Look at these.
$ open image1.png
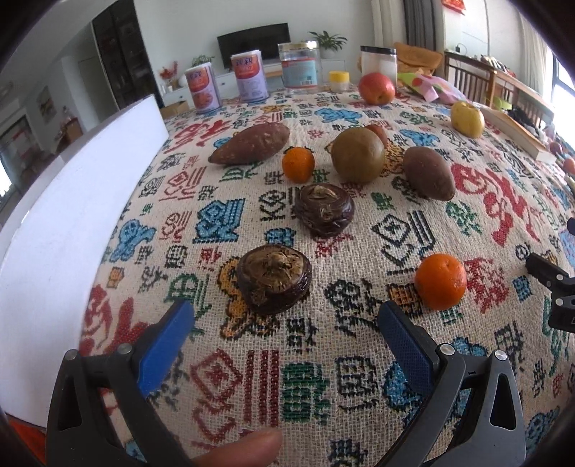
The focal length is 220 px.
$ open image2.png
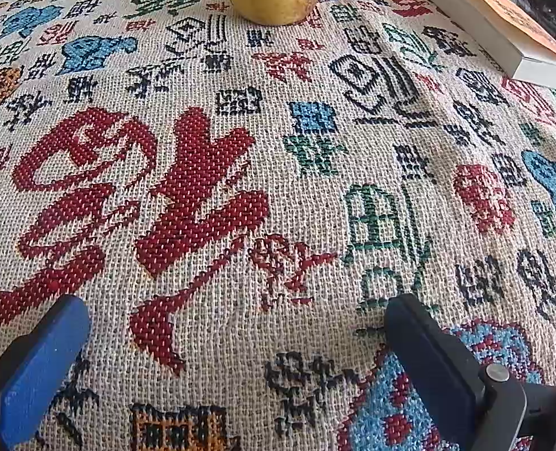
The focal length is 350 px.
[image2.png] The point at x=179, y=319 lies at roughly 10.9 cm from the camera.
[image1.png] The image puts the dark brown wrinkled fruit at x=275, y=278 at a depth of 11.1 cm.
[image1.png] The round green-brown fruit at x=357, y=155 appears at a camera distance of 16.0 cm.
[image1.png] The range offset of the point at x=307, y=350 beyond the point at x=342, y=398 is 2.0 cm.
